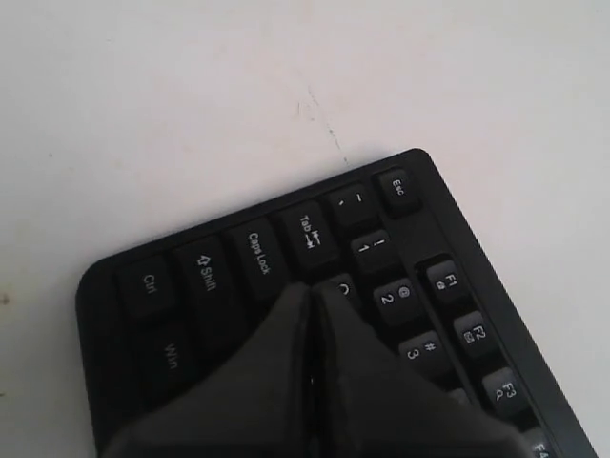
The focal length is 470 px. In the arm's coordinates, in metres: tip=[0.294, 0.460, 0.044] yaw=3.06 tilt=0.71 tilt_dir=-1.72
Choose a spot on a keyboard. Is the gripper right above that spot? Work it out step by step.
Keyboard: pixel (168, 305)
Where the gripper would land: (295, 353)
Gap right in the picture ≈ -0.044 m
Gap up in the picture ≈ 0.013 m
Picture right, in the arm's axes = (cos(yaw), sin(yaw)) = (cos(3.06), sin(3.06)) = (-0.997, 0.082)
Picture up, in the arm's axes = (-sin(yaw), cos(yaw)) = (-0.082, -0.997)
Move = gap right × picture right + gap up × picture up = -0.044 × (-0.997, 0.082) + 0.013 × (-0.082, -0.997) = (0.043, -0.017) m
Target = tip + move = (0.294, 0.460) + (0.043, -0.017) = (0.337, 0.443) m
Distance to move = √(0.043² + (-0.017)²) = 0.046 m
Lined up (within 0.02 m)? 0.046 ≥ 0.02, so no
